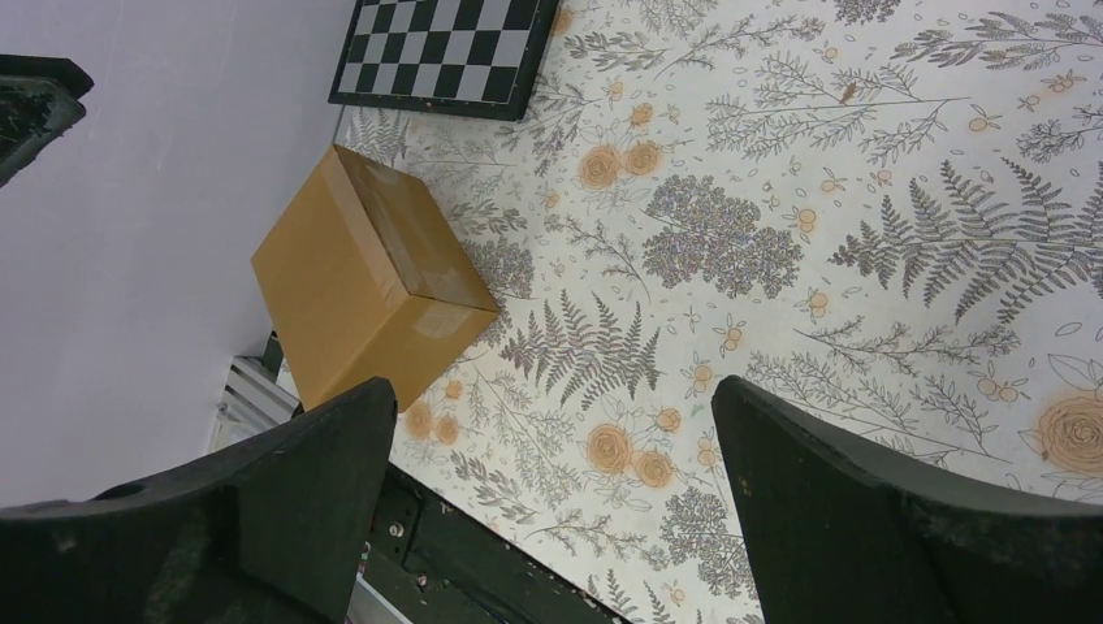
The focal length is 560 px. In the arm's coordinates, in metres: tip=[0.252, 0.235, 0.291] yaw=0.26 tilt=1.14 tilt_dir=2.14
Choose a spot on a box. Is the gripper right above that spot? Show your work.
Box: at (377, 295)
Spot straight below the gripper: (788, 402)
Gap right in the picture ≈ -0.283 m
Gap up in the picture ≈ 0.087 m
Picture right, in the arm's axes = (cos(yaw), sin(yaw)) = (cos(0.26), sin(0.26)) = (0.966, 0.257)
Picture up, in the arm's axes = (-sin(yaw), cos(yaw)) = (-0.257, 0.966)
Move = gap right × picture right + gap up × picture up = -0.283 × (0.966, 0.257) + 0.087 × (-0.257, 0.966) = (-0.296, 0.011) m
Goal = tip + move = (0.252, 0.235) + (-0.296, 0.011) = (-0.044, 0.246) m
Distance to move = √((-0.296)² + 0.011²) = 0.296 m
Lined up (within 0.02 m)? 0.296 ≥ 0.02, so no
